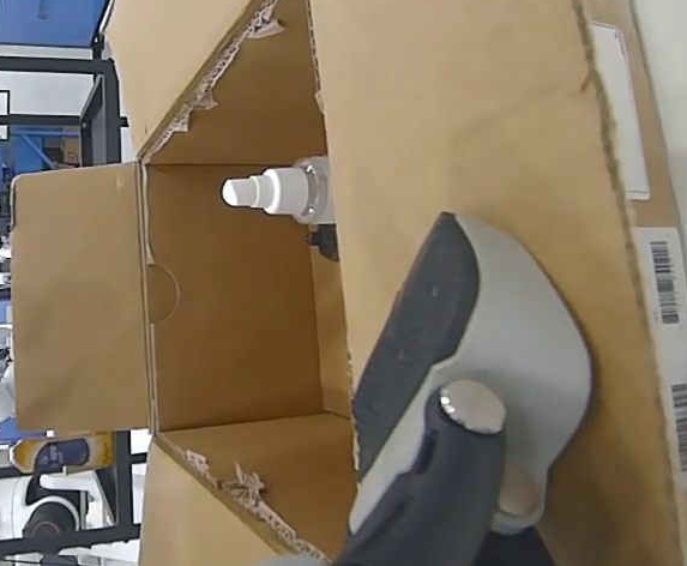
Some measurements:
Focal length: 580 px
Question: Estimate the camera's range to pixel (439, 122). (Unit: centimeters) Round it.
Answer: 12 cm.

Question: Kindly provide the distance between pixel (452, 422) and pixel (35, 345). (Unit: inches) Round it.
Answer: 19 in.

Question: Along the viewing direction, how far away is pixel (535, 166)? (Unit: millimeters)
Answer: 102 mm.

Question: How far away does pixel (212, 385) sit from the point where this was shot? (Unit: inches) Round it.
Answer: 19 in.

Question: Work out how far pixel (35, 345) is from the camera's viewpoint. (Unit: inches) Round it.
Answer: 18 in.

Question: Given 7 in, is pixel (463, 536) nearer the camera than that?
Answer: Yep.

